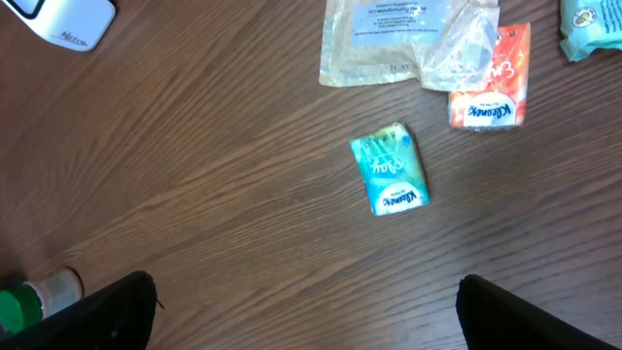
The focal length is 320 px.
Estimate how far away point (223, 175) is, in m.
0.380
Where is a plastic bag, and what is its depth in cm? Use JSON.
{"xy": [408, 39], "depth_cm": 25.1}
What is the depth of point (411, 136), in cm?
29.0
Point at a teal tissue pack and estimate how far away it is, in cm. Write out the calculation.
Position in the image: (391, 170)
Edges: (378, 132), (404, 210)
Span in pixels = sqrt((404 - 378)**2 + (210 - 132)**2) = 82 px
Real span ~ 7.2 cm
Depth = focal length * real span / span in pixels = 320 * 7.2 / 82 = 28.1 cm
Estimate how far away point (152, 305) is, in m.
0.095
